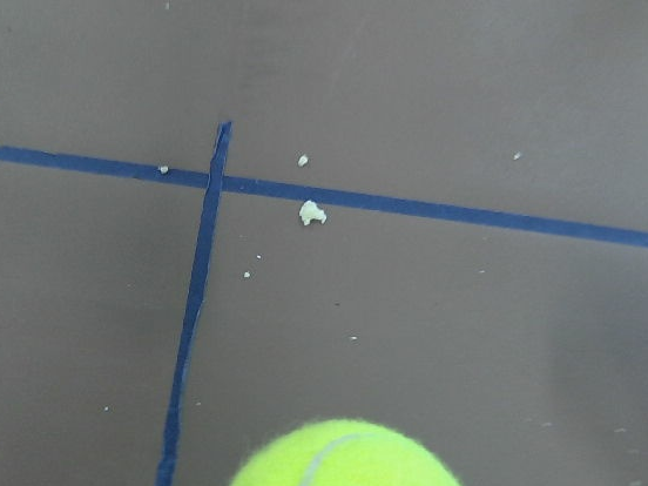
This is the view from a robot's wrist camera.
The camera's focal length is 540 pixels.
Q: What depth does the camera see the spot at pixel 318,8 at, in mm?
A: I'd say 363 mm.
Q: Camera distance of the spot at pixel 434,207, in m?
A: Maybe 0.344 m.
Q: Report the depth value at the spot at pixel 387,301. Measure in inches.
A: I'd say 13.0 in.
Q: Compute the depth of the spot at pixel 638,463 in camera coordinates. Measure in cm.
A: That's 32.4 cm.
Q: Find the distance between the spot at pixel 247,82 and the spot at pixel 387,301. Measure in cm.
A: That's roughly 16.5 cm.
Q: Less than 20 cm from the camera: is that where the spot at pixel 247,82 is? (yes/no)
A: No
